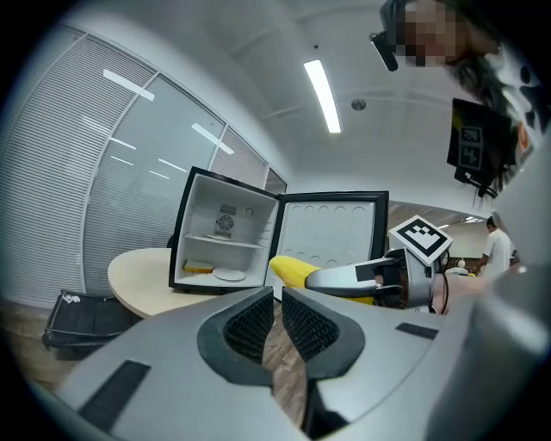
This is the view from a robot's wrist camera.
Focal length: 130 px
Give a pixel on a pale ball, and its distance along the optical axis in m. pale ball not visible
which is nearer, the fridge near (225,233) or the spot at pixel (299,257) the spot at pixel (299,257)
